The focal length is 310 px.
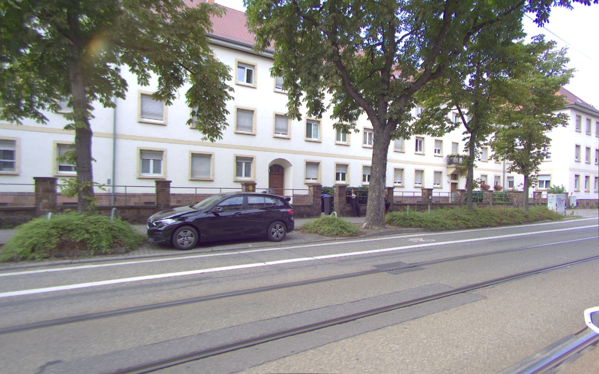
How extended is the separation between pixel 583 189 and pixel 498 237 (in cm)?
3403

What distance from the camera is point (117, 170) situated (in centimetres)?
1649

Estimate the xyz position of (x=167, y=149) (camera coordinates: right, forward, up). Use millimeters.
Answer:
(-7747, 17713, 2225)

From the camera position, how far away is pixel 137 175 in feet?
55.6

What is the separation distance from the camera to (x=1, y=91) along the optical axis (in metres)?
7.57

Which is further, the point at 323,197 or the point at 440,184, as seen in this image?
the point at 440,184

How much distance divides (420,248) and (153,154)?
15336mm

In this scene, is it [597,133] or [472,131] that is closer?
[472,131]

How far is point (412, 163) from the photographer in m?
28.5

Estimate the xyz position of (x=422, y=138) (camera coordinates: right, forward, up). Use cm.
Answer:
(1143, 2909, 462)

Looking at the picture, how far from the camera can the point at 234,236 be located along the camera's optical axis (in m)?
8.90

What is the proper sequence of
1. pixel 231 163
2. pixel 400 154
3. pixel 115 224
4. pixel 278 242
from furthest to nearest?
pixel 400 154, pixel 231 163, pixel 278 242, pixel 115 224

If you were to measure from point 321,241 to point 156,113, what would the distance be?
1325cm

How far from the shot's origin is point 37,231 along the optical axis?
677 centimetres

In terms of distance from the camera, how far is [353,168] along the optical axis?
81.4 feet

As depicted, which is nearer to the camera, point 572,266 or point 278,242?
point 572,266

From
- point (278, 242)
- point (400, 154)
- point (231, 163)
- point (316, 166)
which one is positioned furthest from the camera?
point (400, 154)

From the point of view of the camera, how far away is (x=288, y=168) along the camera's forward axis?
22.0m

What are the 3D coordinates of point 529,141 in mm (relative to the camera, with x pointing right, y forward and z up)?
(13840, 18657, 2790)

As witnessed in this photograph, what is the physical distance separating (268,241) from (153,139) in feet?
38.4

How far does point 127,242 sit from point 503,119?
71.9 ft

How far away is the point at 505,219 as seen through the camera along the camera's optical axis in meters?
15.7

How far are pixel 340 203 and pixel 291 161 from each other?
21.4 feet
